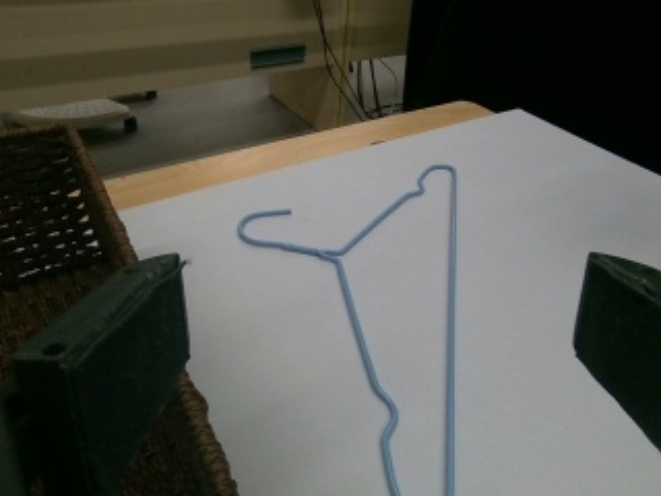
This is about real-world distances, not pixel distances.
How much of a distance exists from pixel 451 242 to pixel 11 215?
355 millimetres

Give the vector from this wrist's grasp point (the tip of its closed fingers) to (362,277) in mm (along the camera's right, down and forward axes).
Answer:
(16, 18, 267)

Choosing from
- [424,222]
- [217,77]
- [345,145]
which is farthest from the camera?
[217,77]

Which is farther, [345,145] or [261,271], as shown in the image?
[345,145]

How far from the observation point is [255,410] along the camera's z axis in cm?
28.0

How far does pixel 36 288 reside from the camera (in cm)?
33.7

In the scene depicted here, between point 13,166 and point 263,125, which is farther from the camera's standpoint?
point 263,125

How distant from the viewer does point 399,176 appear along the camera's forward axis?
512 mm

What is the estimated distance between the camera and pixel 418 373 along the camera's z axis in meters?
0.31

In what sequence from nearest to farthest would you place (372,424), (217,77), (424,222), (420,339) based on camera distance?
(372,424), (420,339), (424,222), (217,77)

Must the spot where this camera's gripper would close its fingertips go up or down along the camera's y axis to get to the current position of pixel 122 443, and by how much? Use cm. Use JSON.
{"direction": "down", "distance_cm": 2.3}

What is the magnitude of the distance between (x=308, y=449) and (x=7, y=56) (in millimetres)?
1351

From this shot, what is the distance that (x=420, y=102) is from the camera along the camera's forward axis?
4.839 ft

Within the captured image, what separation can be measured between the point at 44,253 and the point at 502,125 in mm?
583

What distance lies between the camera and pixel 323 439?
10.59 inches

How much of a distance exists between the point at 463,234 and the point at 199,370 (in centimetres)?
27.3

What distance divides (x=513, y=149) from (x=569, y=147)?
85 mm

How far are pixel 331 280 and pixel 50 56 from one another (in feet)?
4.06

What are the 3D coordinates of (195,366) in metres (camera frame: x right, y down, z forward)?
(-0.091, 0.080, 0.303)

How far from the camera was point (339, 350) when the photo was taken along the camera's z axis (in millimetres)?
320

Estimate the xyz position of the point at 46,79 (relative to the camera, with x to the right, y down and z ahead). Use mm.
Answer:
(-774, -459, 1221)

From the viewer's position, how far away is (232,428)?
27.0 centimetres

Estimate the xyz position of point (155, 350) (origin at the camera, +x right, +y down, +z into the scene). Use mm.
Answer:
(-31, 18, 80)

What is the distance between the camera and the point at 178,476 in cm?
23.8

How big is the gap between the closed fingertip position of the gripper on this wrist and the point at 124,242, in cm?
14.0

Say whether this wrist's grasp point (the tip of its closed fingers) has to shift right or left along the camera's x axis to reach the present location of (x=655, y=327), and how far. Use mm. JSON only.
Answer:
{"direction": "right", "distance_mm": 43}

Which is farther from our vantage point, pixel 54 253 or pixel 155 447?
pixel 54 253
